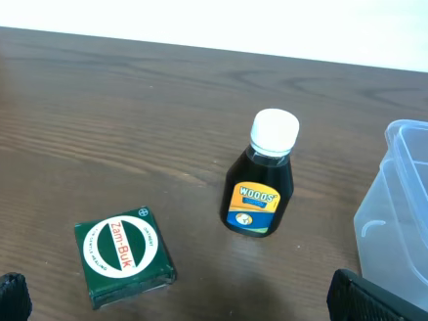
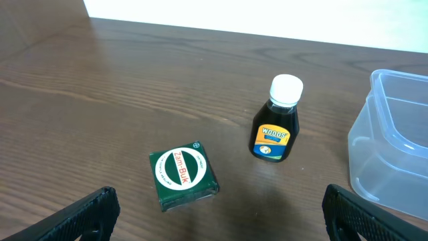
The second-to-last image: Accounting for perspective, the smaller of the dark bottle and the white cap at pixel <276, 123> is the white cap.
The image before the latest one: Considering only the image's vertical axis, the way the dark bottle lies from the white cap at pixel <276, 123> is down.
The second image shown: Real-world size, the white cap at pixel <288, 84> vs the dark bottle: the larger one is the dark bottle.
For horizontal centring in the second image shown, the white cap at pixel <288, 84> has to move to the left.
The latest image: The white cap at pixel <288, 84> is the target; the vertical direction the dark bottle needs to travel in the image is up.
